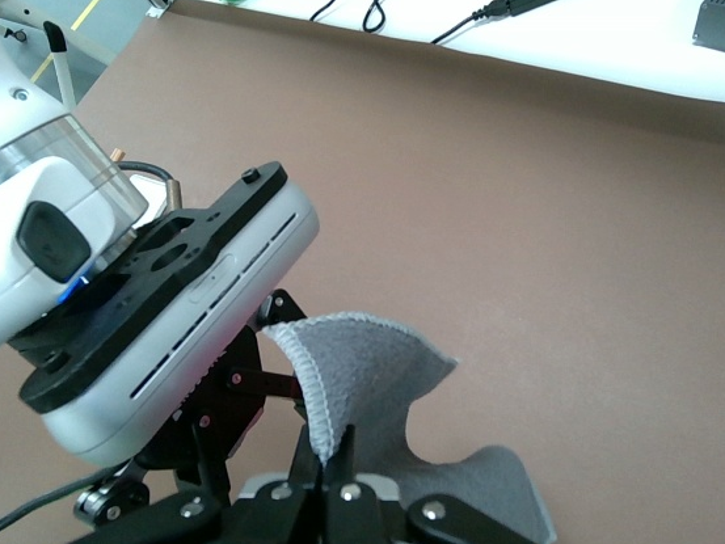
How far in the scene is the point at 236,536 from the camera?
0.098m

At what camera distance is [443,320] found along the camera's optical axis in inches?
23.34

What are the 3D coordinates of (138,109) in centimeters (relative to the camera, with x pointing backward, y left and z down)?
(-99.1, 44.0, -31.9)

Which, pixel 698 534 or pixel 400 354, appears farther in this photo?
pixel 698 534

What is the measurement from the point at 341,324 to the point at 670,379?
1.502 feet

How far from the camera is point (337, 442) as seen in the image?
0.479 feet

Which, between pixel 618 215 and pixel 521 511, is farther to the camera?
pixel 618 215

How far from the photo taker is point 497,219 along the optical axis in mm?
617

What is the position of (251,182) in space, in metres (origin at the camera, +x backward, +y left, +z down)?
(-0.203, 0.045, -0.036)

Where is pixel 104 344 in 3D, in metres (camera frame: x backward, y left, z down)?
(-0.152, 0.078, 0.022)

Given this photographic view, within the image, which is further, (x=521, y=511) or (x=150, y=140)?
(x=150, y=140)

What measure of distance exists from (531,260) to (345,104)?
39.0 cm

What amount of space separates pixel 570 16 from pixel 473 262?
38.7 centimetres

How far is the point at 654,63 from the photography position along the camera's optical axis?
0.622 m

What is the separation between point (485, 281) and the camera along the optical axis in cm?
59.2

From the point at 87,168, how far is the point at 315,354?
0.372 feet

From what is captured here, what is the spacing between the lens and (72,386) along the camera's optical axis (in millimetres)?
149

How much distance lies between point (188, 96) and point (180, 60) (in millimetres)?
111

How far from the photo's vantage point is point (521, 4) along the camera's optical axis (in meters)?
0.724

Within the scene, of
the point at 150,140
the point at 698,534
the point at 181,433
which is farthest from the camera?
the point at 150,140

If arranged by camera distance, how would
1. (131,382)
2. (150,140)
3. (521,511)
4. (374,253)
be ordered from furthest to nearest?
(150,140)
(374,253)
(521,511)
(131,382)

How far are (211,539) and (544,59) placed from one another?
2.389ft

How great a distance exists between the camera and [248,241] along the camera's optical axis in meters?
0.190
